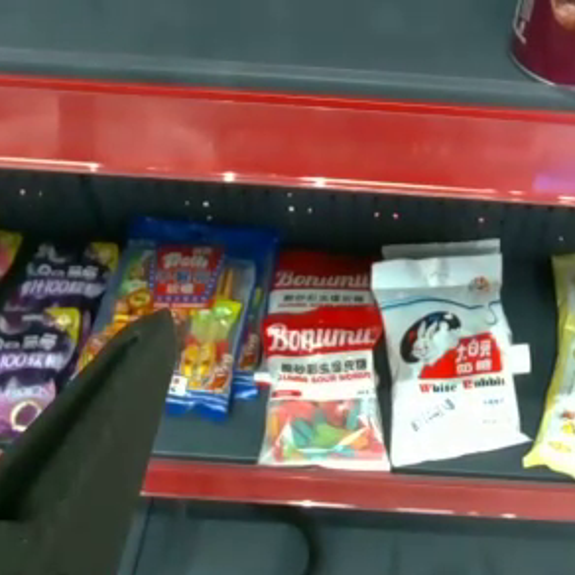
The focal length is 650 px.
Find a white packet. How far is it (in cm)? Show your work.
Location: (438, 294)
Edges: (432, 258), (460, 455)
Size in pixels = √((460 - 432)² + (455 - 258)²) = 199 px
Physical size ≈ 21.1 cm
Depth = focal length · physical size / size in pixels = 650 · 21.1 / 199 = 68.9 cm
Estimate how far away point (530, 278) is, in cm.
76.6
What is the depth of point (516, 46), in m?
0.29
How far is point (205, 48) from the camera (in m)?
0.29
